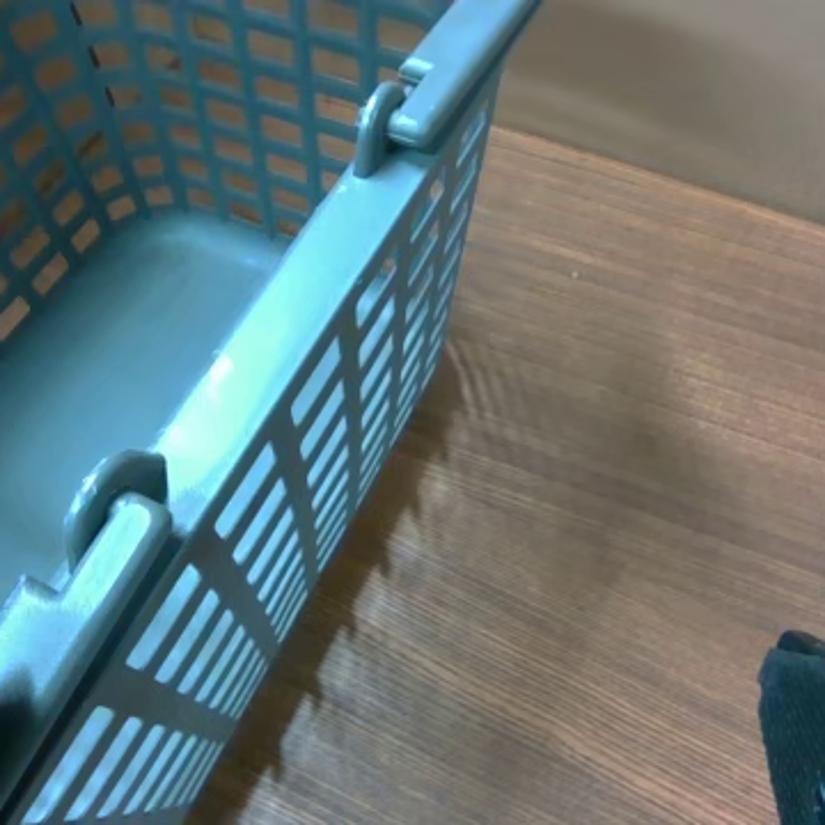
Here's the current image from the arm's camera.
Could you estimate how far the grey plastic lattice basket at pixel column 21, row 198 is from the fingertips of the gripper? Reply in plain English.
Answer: From the fingertips, the distance to the grey plastic lattice basket comes to 40.7 cm.
